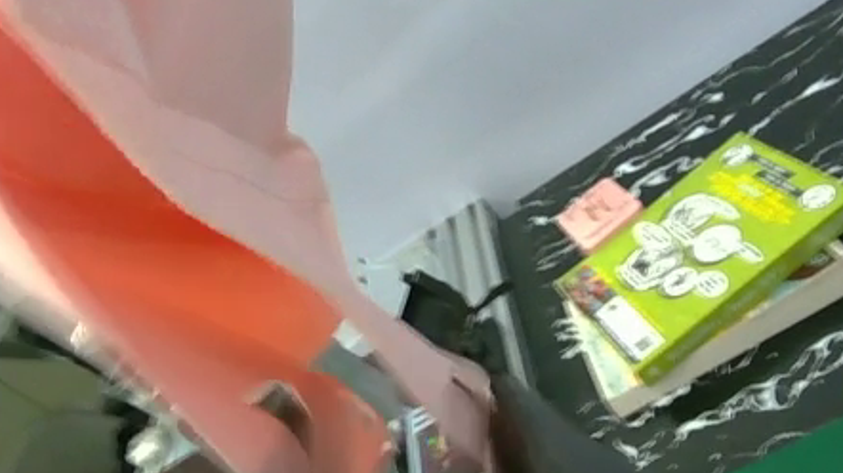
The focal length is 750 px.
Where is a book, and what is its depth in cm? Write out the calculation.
Position in the image: (710, 250)
Opposite edges: (607, 334), (809, 166)
Size in pixels = √((809 - 607)² + (334 - 166)²) = 263 px
Physical size ≈ 19.3 cm
Depth = focal length · physical size / size in pixels = 750 · 19.3 / 263 = 55.0 cm
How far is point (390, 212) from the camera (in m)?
0.918
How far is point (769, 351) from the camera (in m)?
0.533
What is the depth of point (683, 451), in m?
0.528
